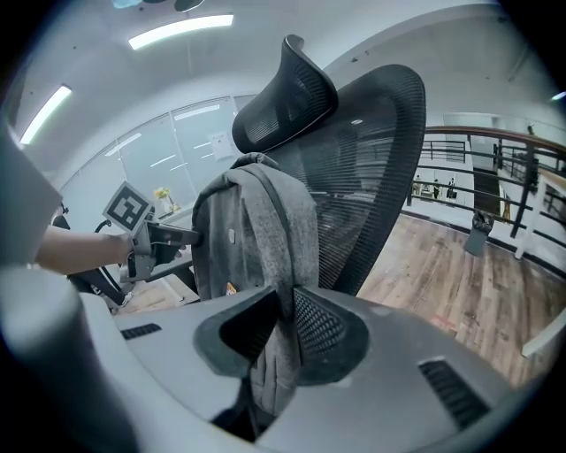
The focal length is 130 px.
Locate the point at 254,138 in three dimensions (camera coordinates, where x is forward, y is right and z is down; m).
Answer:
(0.334, -0.089, -0.238)

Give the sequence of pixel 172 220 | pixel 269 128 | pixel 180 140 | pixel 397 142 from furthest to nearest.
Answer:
pixel 180 140 → pixel 172 220 → pixel 269 128 → pixel 397 142

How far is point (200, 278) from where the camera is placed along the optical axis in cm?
26.2

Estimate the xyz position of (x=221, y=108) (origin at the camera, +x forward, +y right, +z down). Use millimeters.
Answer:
(1820, -1156, -2063)

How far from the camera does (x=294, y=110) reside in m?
0.195

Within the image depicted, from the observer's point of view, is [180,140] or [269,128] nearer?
[269,128]

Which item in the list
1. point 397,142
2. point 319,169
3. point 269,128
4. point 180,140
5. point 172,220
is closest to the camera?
point 397,142

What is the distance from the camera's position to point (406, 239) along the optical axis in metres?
1.077

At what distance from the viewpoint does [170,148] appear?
65.42 inches

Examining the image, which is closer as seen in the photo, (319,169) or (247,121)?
(319,169)

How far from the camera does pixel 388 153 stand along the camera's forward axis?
0.119m

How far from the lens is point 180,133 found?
5.462 ft

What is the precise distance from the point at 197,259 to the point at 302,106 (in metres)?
0.364

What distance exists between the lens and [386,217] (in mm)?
128

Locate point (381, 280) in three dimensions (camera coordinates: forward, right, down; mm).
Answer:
(825, 710, 423)

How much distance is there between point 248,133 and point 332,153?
27.4cm

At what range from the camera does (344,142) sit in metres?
0.165

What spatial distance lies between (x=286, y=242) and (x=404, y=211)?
1.991 m

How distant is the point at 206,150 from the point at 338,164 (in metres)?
2.573

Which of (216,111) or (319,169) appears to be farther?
(216,111)

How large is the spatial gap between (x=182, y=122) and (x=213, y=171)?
3.493 ft

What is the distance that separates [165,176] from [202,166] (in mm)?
683

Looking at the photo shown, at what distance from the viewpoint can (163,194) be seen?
1237 mm
